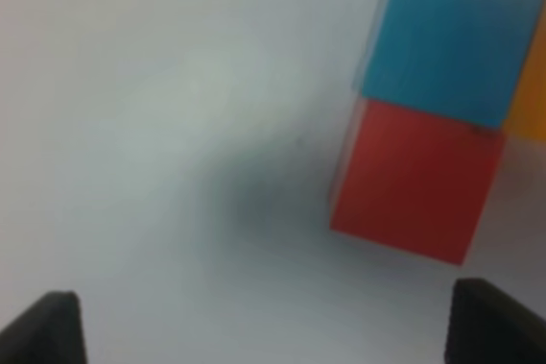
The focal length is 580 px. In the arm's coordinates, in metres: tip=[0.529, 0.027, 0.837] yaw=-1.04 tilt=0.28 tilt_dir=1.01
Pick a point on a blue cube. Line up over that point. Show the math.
Blue cube: at (449, 39)
Going straight down, the gripper lands at: (283, 214)
Offset right in the image ≈ 0.048 m
Offset up in the image ≈ 0.060 m
Image right, in the arm's axes = (cos(yaw), sin(yaw)) = (cos(-1.04), sin(-1.04)) = (0.506, -0.862)
Image up, in the arm's axes = (-sin(yaw), cos(yaw)) = (0.862, 0.506)
Move = offset right · image right + offset up · image up = 0.048 · (0.506, -0.862) + 0.060 · (0.862, 0.506) = (0.076, -0.011) m
Goal = tip + move = (0.529, 0.027) + (0.076, -0.011) = (0.605, 0.016) m
Length of the move = √(0.076² + (-0.011)²) = 0.077 m
Lined up before the move (within 0.02 m)? 0.077 ≥ 0.02, so no
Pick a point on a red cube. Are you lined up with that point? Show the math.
Red cube: at (412, 180)
Going straight down, the gripper lands at: (283, 214)
Offset right in the image ≈ 0.039 m
Offset up in the image ≈ 0.020 m
Image right, in the arm's axes = (cos(yaw), sin(yaw)) = (cos(-1.04), sin(-1.04)) = (0.506, -0.862)
Image up, in the arm's axes = (-sin(yaw), cos(yaw)) = (0.862, 0.506)
Move = offset right · image right + offset up · image up = 0.039 · (0.506, -0.862) + 0.020 · (0.862, 0.506) = (0.037, -0.023) m
Goal = tip + move = (0.529, 0.027) + (0.037, -0.023) = (0.566, 0.004) m
Length of the move = √(0.037² + (-0.023)²) = 0.044 m
Lined up (within 0.02 m)? 0.044 ≥ 0.02, so no
